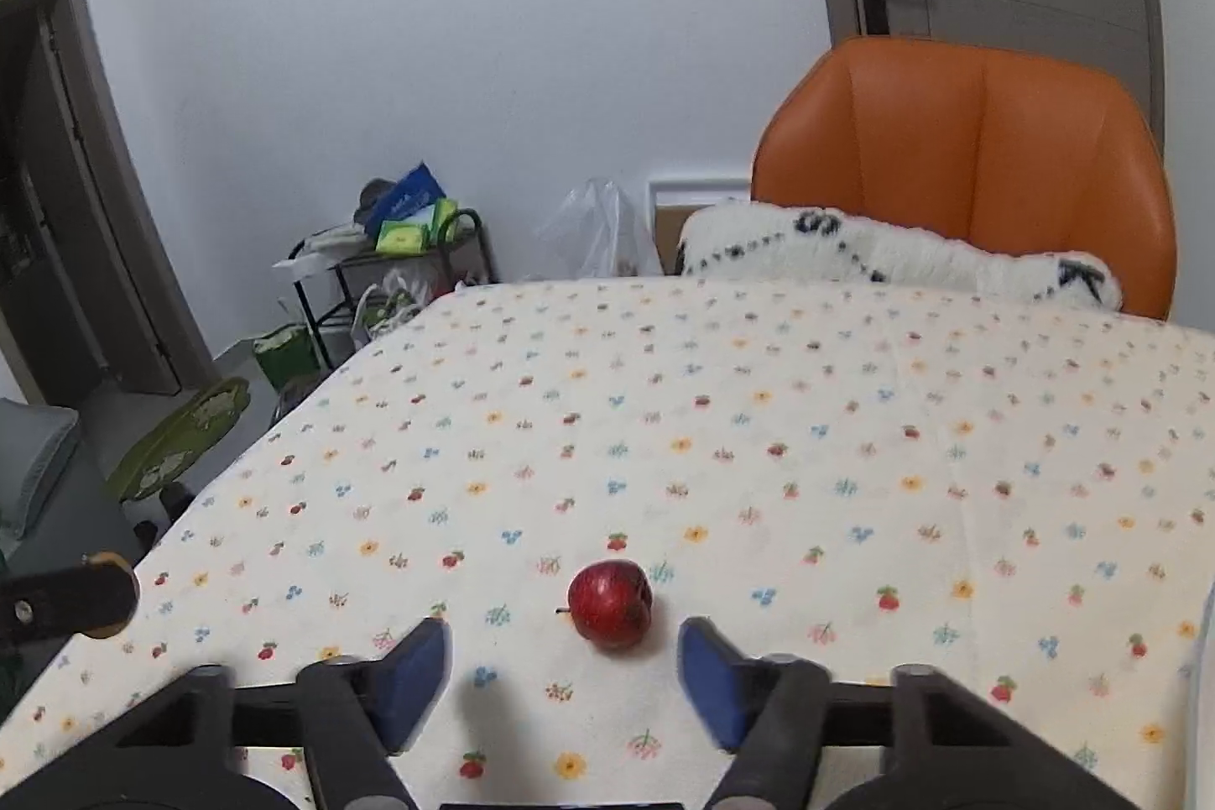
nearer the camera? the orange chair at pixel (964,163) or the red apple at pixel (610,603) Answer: red apple
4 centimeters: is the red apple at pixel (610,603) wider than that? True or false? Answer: False.
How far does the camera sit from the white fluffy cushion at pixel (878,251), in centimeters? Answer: 51.5
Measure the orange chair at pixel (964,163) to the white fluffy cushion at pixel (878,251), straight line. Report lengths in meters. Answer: 0.173
